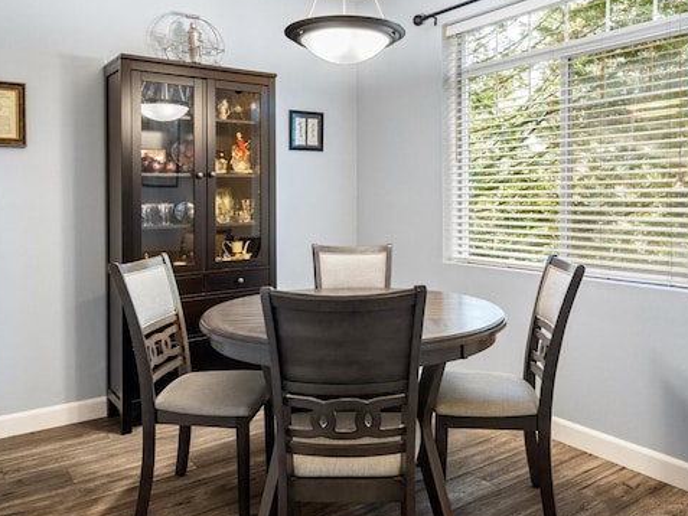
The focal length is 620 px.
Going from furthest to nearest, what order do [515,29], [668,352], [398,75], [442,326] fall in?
[398,75] > [515,29] > [668,352] > [442,326]

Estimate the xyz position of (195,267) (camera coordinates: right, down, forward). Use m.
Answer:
(-0.80, 0.05, 3.38)

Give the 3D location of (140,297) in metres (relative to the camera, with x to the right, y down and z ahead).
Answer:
(-0.77, 0.15, 2.39)

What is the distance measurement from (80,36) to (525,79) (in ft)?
7.73

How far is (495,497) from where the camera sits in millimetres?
2450

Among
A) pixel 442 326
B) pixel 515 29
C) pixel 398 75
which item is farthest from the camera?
pixel 398 75

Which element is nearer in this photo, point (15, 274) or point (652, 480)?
point (652, 480)

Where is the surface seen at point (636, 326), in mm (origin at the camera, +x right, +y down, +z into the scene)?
(1272, 298, 2634)

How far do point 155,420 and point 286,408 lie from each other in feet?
2.41

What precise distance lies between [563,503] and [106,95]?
299 centimetres

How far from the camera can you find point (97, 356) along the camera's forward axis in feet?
11.4

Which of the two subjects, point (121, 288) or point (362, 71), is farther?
point (362, 71)

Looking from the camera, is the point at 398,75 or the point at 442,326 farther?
the point at 398,75

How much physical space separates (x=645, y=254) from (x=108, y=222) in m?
2.70

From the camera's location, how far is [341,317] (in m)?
1.64

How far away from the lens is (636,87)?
2.64 m

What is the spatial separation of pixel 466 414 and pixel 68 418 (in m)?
2.26

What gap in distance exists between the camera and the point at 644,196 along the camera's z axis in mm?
2635

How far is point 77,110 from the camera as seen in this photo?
3.31 m

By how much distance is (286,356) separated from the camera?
1.73 m

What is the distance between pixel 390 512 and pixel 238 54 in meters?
2.79

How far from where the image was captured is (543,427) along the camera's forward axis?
2.14m

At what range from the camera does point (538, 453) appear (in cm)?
224
